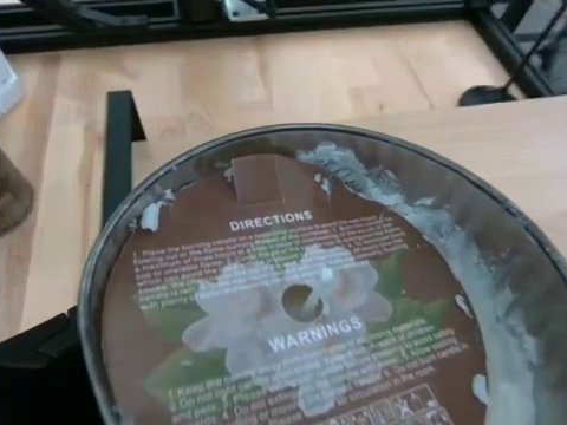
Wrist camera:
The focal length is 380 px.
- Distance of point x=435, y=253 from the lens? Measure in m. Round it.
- Roughly 0.09 m from the viewpoint.
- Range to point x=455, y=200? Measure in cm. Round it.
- The camera is 10 cm from point x=455, y=200.
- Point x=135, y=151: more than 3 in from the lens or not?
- yes
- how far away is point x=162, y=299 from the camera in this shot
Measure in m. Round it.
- The camera is 0.08 m from point x=162, y=299.
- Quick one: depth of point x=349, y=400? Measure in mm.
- Approximately 68 mm.
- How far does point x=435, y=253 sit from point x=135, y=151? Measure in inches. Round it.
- Best guess: 6 in.
